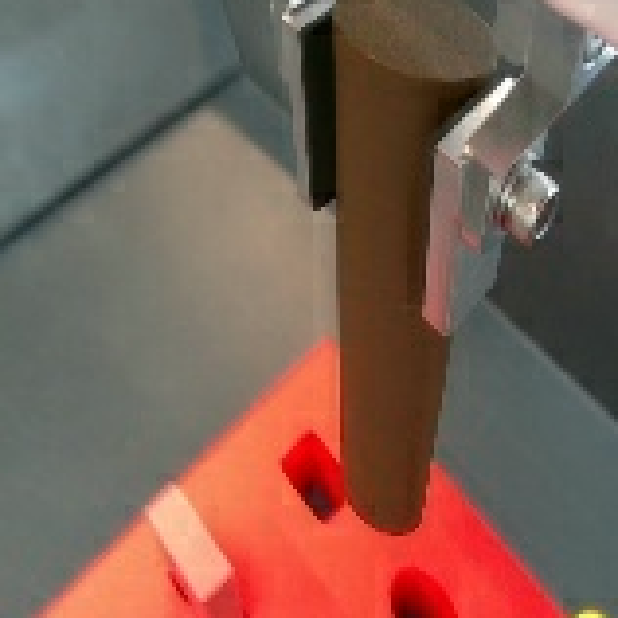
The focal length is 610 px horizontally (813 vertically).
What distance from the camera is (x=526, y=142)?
111 mm

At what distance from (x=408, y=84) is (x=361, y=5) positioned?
0.066 ft

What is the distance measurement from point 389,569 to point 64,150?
34.4cm

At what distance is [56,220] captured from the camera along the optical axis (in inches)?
18.60

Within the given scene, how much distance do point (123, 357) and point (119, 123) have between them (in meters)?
0.16

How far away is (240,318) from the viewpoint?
426 millimetres

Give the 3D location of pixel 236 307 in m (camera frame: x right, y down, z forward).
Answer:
(-0.049, -0.001, 0.431)

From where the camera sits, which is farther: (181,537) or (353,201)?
(181,537)

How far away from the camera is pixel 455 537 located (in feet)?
0.98

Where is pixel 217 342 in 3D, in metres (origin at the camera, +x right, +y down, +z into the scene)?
(-0.061, 0.017, 0.418)

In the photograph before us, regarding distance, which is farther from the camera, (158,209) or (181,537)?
(158,209)

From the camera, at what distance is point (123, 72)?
1.645 feet

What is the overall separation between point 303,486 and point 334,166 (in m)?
0.22

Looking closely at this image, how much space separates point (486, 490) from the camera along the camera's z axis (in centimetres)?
36.2

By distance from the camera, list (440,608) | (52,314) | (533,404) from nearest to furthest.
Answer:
(440,608), (533,404), (52,314)

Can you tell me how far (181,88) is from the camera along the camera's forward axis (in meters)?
0.52

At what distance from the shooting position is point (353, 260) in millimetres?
163

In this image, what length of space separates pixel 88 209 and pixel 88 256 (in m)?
0.04

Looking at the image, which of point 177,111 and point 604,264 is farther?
point 177,111

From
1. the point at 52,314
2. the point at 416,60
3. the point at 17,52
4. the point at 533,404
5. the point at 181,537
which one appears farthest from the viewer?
the point at 17,52

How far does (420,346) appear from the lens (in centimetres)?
17.5

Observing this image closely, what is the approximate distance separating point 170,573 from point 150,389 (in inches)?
4.99

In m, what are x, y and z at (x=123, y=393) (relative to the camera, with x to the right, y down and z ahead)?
(-0.118, 0.041, 0.402)
